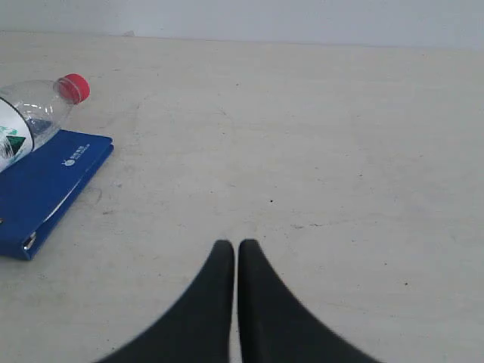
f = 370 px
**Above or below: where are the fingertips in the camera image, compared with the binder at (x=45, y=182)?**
below

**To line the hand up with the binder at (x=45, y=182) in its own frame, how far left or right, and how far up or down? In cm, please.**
left 17 / down 6

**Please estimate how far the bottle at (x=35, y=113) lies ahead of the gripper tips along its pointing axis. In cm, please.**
25

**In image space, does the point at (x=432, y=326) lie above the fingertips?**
no

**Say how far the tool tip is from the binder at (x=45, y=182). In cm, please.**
28

